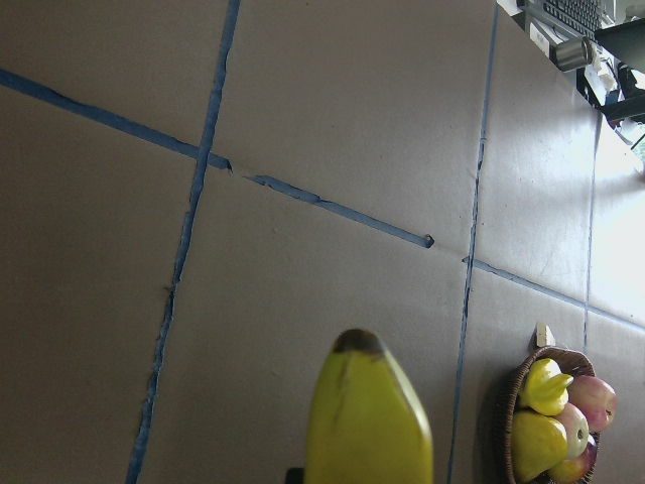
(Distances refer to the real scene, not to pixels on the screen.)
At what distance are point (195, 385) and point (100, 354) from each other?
7.6 centimetres

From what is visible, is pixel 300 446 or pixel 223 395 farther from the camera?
pixel 300 446

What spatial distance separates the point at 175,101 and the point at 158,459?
0.268 meters

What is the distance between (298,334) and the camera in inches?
16.95

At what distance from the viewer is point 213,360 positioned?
14.68 inches

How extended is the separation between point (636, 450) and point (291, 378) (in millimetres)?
991

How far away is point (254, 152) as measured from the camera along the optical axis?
0.407 m

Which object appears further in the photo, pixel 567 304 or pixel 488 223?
pixel 567 304

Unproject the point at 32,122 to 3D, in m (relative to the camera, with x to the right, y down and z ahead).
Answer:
(-0.185, -0.078, 0.298)

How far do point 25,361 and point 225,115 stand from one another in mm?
230

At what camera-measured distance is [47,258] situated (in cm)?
30.0

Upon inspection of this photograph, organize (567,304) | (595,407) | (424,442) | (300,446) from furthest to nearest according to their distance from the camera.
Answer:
1. (567,304)
2. (595,407)
3. (300,446)
4. (424,442)

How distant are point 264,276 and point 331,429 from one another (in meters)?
0.262

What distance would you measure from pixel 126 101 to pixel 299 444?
0.321 meters

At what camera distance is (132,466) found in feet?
1.079

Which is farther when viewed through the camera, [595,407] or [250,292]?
[595,407]

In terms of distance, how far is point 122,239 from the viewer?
1.087 feet

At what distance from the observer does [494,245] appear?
663 mm

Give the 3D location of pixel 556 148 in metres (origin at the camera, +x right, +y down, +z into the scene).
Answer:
(0.406, -0.167, 0.814)

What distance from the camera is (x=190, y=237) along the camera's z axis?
1.198 feet

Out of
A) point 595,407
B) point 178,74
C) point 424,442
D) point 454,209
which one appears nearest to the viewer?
point 424,442

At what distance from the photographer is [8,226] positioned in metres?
0.287

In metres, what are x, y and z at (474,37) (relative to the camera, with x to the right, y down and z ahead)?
(0.210, -0.288, 0.651)
